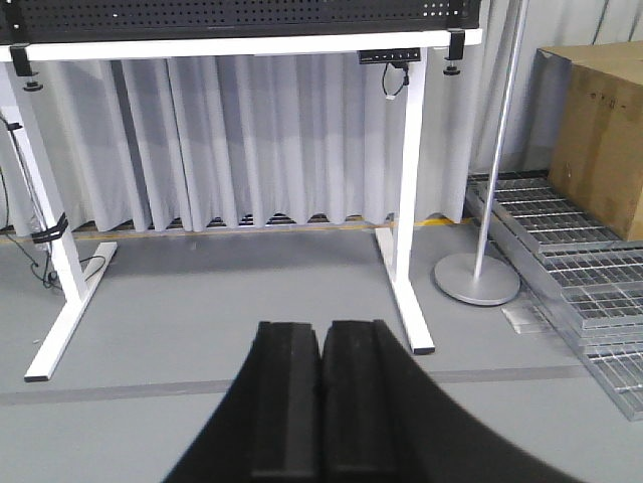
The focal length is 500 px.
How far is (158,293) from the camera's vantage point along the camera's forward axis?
1693 millimetres

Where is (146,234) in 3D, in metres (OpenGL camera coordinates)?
(-0.704, -0.036, -2.016)

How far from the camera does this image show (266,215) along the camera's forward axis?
6.667 ft

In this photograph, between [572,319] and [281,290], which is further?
[281,290]

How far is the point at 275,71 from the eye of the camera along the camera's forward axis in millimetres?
1755

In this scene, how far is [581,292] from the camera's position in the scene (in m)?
1.462

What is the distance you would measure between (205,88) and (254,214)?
1.716 ft

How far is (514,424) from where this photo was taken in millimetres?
1217

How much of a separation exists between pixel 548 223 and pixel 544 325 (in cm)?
37.1

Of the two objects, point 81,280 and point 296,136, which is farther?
point 296,136

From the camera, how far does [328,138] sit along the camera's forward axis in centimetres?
188.2

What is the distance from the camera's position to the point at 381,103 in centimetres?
181.4

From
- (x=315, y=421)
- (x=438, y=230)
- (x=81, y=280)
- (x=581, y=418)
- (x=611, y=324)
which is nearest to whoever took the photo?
(x=315, y=421)

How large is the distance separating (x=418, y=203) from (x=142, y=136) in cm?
110.1

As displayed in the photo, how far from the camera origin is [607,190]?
1.596m

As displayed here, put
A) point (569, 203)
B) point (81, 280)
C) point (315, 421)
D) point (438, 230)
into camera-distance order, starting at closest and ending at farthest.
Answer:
point (315, 421) → point (81, 280) → point (569, 203) → point (438, 230)

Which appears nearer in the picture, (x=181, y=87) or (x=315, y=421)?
(x=315, y=421)

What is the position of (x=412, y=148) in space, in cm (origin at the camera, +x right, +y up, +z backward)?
(26.2, 22.3, -143.5)

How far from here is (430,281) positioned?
1731mm

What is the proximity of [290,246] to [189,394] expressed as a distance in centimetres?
77.1

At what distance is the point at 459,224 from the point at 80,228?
1.555 m

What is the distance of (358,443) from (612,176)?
174.8 centimetres

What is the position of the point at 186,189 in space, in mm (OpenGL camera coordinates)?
(-519, 140, -1923)
